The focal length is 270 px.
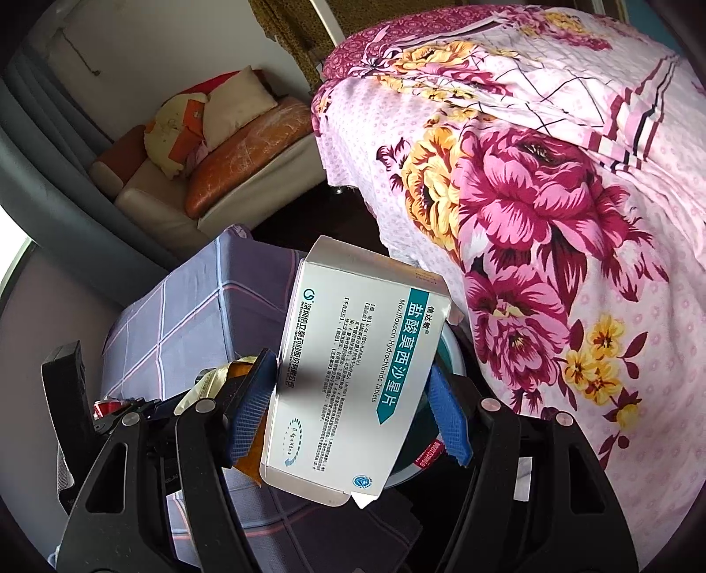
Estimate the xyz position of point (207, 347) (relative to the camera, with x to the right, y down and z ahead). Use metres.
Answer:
(-0.186, 0.084, 0.316)

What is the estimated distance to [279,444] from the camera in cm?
10.5

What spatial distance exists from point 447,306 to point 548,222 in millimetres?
110

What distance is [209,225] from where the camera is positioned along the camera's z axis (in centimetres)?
99.3

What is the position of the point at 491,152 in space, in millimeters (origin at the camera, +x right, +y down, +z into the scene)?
(118, -109, 182)

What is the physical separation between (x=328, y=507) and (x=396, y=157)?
421 mm

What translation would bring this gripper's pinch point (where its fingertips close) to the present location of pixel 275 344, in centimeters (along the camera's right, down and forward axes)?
(-10.7, 5.1, 24.7)

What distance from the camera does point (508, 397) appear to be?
191 millimetres

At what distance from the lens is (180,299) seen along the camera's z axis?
0.411m

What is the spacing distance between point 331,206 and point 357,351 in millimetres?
1166

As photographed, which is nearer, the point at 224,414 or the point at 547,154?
the point at 224,414

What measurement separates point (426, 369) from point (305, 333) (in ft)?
0.164

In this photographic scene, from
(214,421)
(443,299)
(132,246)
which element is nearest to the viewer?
(214,421)

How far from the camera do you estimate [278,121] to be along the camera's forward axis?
0.919 m

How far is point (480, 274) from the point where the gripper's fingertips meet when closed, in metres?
0.126

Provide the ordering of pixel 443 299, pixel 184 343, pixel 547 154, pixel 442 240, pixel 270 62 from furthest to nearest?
1. pixel 270 62
2. pixel 184 343
3. pixel 442 240
4. pixel 547 154
5. pixel 443 299

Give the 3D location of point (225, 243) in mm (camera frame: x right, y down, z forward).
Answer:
(-213, -72, 433)

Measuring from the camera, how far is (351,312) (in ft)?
0.340

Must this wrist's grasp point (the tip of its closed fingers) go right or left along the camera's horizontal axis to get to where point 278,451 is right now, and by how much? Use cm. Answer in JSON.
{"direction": "left", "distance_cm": 3.4}

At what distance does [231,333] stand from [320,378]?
0.251m

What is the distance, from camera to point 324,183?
125.7 centimetres

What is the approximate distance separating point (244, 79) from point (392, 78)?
3.938 ft

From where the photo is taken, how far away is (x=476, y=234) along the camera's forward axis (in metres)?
0.186

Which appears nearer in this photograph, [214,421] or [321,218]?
[214,421]

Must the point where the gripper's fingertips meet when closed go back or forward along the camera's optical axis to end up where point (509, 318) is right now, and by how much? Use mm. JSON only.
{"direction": "forward", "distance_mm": 49}

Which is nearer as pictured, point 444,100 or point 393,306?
point 393,306

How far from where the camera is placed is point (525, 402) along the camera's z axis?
0.170 meters
